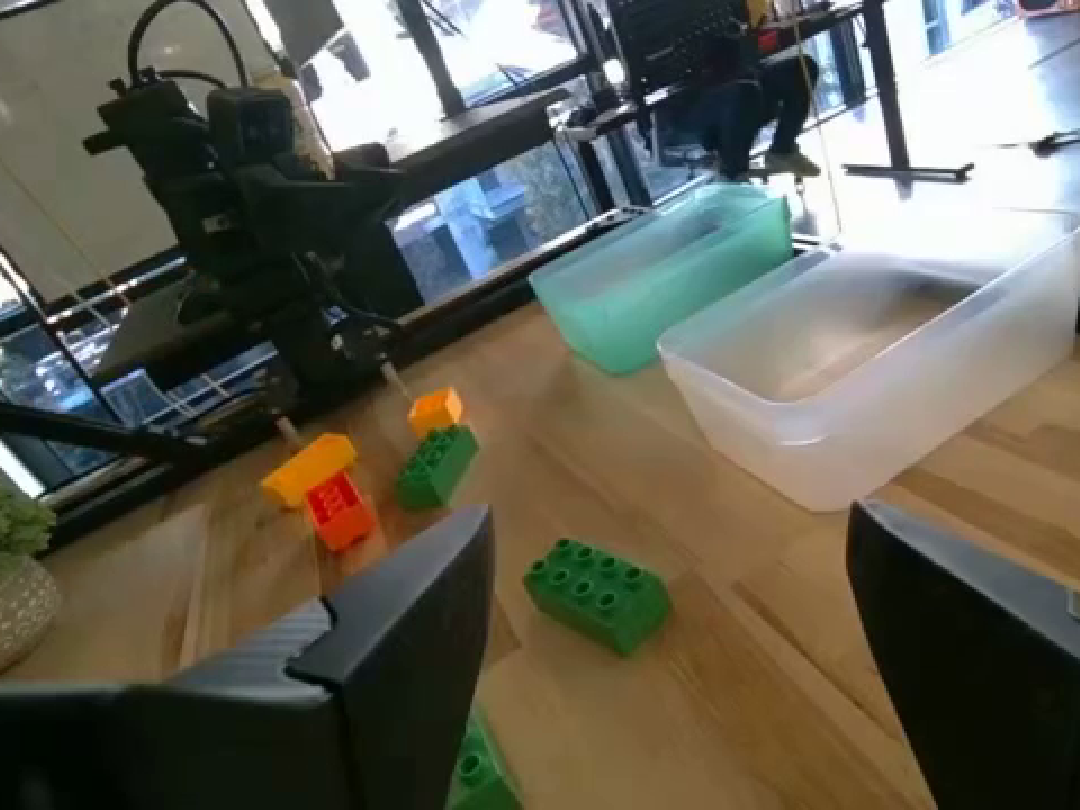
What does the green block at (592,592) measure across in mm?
The span of the green block at (592,592) from edge to edge is 33mm.
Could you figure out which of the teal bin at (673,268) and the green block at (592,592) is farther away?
Measured from the camera, the farther of the teal bin at (673,268) and the green block at (592,592) is the teal bin.
